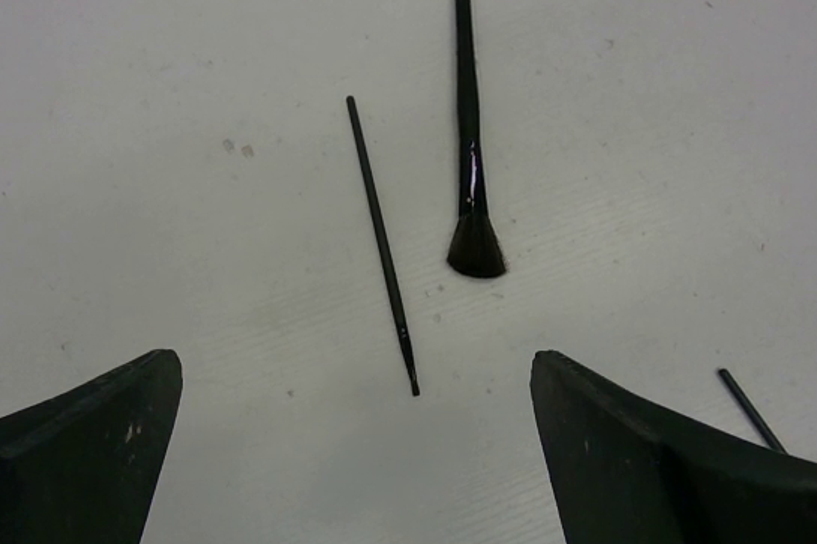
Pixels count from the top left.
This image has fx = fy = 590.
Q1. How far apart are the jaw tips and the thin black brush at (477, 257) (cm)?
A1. 16.4

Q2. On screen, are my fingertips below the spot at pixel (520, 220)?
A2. yes

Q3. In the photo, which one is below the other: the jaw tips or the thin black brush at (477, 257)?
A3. the jaw tips

